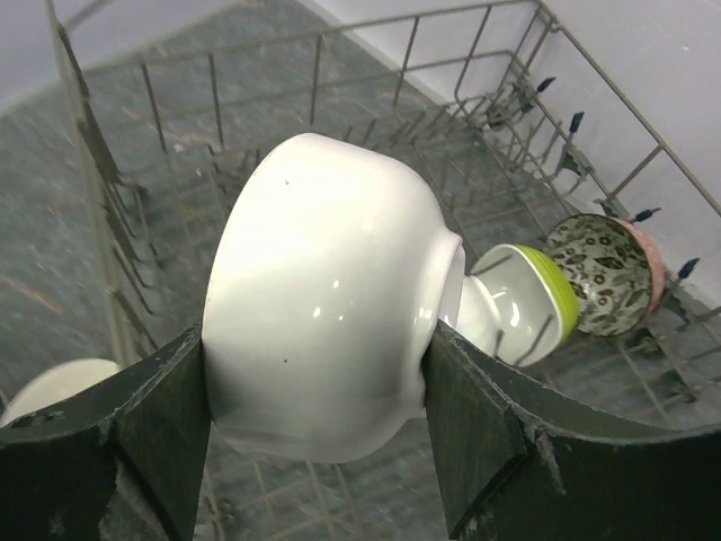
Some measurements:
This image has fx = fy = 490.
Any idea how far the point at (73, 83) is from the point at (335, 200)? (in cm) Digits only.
26.9
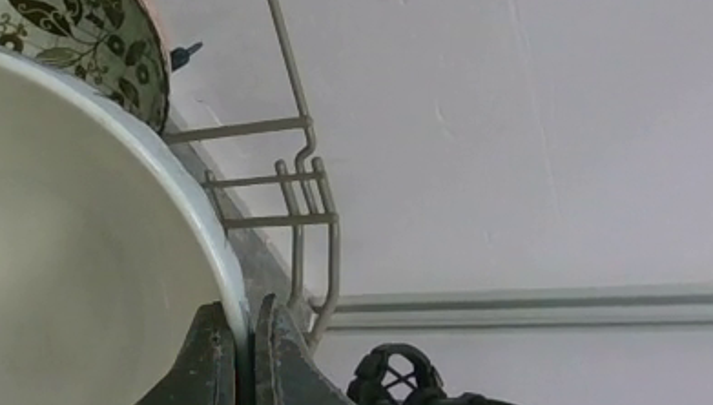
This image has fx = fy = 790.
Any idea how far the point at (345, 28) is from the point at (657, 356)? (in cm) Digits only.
39.4
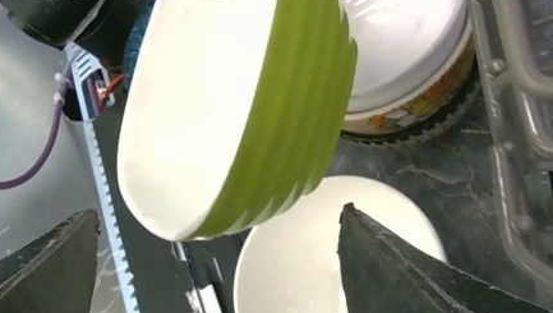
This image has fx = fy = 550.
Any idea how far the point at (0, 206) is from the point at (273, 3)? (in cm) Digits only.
50.3
